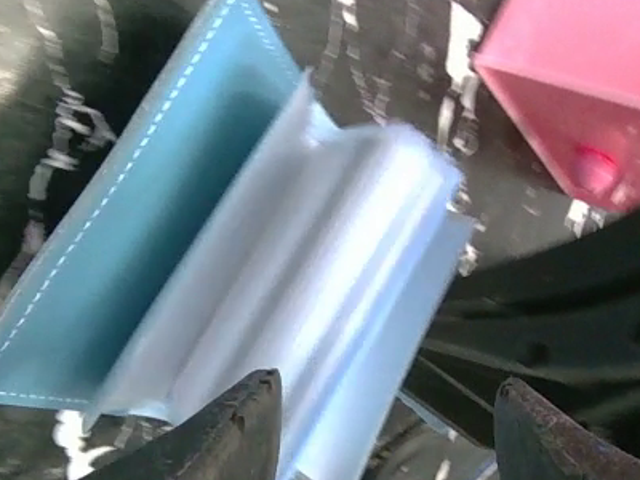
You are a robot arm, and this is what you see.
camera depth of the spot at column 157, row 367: 0.157 m
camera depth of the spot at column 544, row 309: 0.193 m
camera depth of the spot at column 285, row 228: 0.159 m
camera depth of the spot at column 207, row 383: 0.154 m
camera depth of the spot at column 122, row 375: 0.156 m
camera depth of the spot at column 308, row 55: 0.206 m
